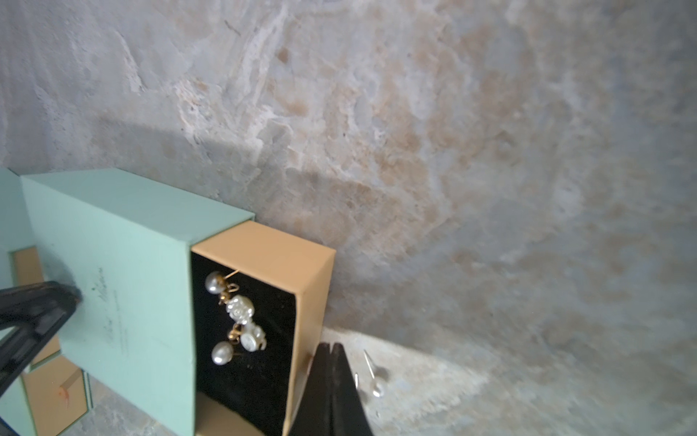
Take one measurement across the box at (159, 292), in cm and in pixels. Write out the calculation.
Actual span ≈ 10.0 cm
Opposite edges: (125, 398), (191, 193)
Span in the image = √((191 − 125)² + (398 − 193)²) = 215 px
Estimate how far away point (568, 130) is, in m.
0.07
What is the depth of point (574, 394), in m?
0.08
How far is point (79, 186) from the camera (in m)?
0.10
